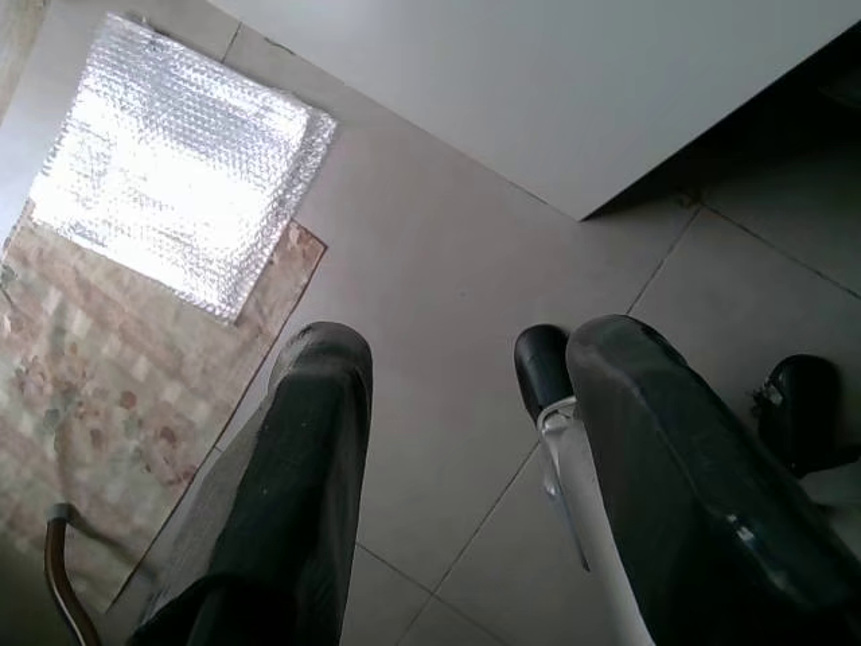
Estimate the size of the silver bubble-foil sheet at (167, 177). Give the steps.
Actual span: about 28.7 cm
Endpoints: (123, 264), (224, 68)
Span in pixels = sqrt((224 - 123)^2 + (264 - 68)^2) = 220 px
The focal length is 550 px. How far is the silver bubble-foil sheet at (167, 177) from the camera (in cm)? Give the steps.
Depth = focal length * actual span / span in pixels = 550 * 28.7 / 220 = 71.8 cm
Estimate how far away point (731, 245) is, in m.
0.62
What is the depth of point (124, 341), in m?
0.74
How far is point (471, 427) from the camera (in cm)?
68.7
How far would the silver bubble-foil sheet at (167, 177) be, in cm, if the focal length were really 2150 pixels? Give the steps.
Depth = focal length * actual span / span in pixels = 2150 * 28.7 / 220 = 280.5 cm
